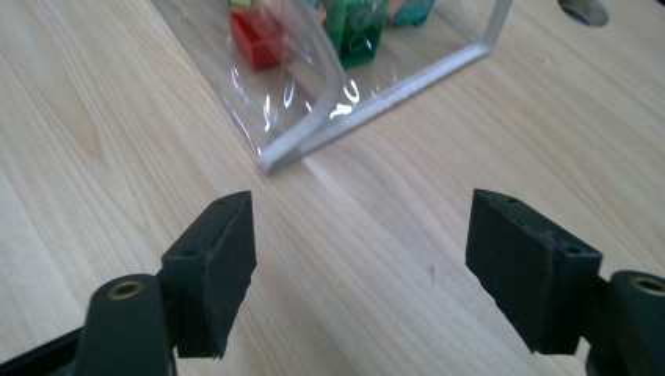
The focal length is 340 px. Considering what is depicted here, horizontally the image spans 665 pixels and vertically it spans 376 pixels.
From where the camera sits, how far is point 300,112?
21.0 centimetres

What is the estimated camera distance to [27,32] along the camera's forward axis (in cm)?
20.5

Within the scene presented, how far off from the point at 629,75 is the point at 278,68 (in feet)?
0.932

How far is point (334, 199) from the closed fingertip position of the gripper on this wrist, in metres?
0.076

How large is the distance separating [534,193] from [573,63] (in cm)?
13.9

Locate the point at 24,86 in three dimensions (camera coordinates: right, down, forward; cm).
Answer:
(-17.2, -5.7, 19.0)

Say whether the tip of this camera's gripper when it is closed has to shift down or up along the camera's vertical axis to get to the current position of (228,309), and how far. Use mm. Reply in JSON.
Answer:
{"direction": "down", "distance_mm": 19}

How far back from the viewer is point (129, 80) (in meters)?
0.202

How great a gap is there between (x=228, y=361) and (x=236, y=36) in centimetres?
18.5

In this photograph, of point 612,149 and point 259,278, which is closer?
point 259,278

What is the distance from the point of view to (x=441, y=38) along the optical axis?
26.0 centimetres

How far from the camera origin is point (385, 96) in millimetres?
217

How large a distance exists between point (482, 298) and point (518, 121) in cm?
13.0

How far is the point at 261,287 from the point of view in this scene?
16.3 centimetres

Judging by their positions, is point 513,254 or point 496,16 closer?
point 513,254

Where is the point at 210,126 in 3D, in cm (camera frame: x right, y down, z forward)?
(-7.0, -3.7, 19.7)

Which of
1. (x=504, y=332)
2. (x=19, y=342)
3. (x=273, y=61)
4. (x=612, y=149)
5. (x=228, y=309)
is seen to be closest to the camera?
(x=228, y=309)

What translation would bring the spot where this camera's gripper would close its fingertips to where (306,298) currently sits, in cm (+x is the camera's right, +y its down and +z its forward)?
(-2.1, 4.4, 5.2)

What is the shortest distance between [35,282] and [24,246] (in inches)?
0.74

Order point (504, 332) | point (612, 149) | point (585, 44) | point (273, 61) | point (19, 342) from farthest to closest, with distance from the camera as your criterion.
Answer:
point (585, 44)
point (612, 149)
point (273, 61)
point (504, 332)
point (19, 342)

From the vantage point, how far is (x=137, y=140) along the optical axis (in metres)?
0.186

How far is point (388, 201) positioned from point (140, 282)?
0.479 feet

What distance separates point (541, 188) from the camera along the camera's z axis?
0.701 ft

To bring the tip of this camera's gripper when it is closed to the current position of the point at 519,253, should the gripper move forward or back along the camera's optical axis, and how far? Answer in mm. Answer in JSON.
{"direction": "back", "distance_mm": 35}

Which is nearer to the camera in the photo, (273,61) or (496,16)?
(273,61)

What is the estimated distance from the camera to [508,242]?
8.2 cm

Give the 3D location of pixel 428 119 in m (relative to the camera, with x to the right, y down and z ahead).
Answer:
(0.064, -0.046, 0.224)
